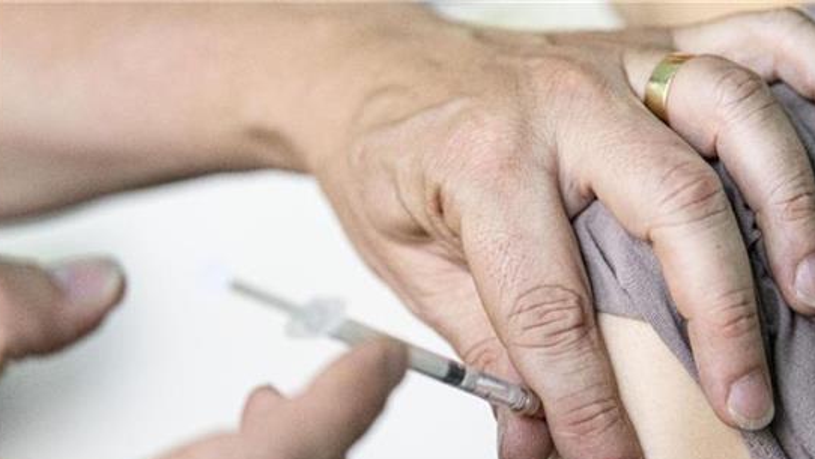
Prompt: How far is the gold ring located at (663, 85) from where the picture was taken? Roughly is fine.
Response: 62 cm.

